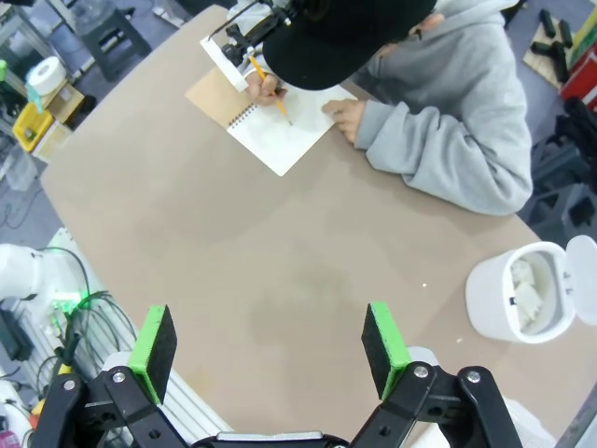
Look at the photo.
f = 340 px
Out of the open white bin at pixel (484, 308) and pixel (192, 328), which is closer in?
The open white bin at pixel (484, 308)
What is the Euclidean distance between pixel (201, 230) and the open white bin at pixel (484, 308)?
46.6 centimeters
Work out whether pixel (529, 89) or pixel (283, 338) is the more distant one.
Pixel (529, 89)
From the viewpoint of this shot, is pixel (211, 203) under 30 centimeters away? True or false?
False
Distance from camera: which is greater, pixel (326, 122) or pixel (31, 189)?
Pixel (31, 189)
